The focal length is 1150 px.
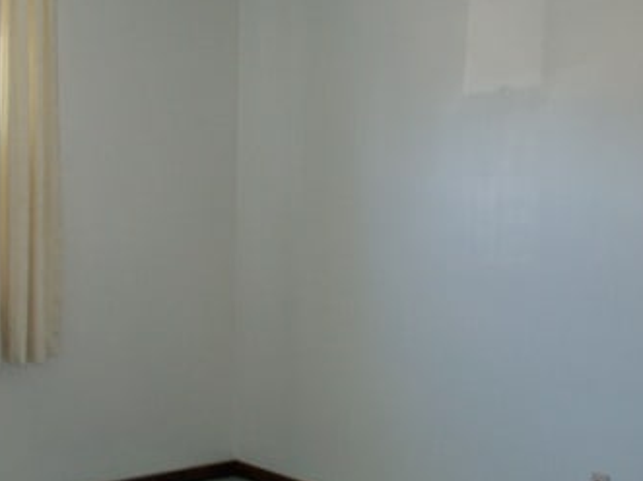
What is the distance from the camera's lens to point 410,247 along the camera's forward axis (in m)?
4.38

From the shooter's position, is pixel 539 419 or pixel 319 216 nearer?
pixel 539 419

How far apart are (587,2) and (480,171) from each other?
682 mm

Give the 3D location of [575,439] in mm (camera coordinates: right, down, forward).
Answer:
(848, 665, 3871)

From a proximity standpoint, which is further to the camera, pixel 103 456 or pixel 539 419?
pixel 103 456

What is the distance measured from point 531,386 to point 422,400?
1.68 ft

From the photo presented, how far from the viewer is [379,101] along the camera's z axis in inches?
176

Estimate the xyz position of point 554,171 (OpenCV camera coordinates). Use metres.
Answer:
(0.77, -0.23, 3.90)

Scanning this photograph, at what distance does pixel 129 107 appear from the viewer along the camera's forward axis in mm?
4695

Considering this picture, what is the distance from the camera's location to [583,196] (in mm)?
3825

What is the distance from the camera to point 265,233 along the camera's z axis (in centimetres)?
497

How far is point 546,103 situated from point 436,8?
610mm

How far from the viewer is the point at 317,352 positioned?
15.7 feet

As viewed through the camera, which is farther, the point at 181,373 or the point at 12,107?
the point at 181,373

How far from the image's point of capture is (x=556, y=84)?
3.88m

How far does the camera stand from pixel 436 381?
170 inches

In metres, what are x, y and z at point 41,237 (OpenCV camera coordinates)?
(-1.05, -0.01, 4.29)

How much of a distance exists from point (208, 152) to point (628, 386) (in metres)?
2.11

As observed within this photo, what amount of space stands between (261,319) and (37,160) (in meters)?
1.27

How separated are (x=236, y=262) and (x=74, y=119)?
101 centimetres

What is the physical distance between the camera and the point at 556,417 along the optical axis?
392 cm
